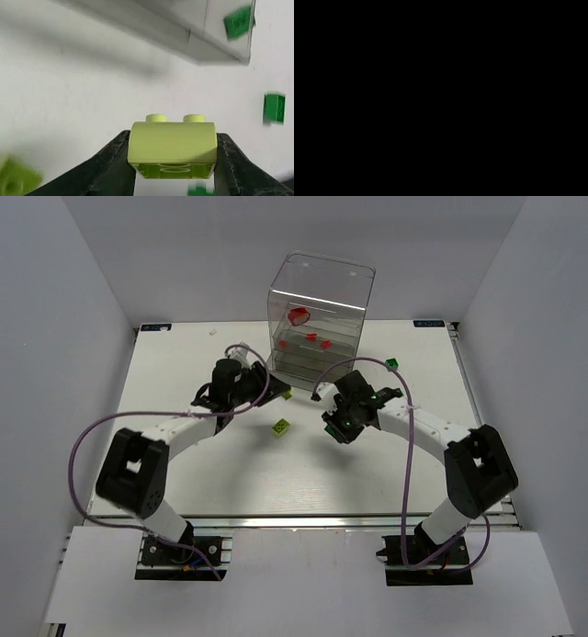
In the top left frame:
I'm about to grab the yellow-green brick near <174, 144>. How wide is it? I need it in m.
0.032 m, roughly.
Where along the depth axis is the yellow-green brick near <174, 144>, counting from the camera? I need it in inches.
5.0 in from the camera.
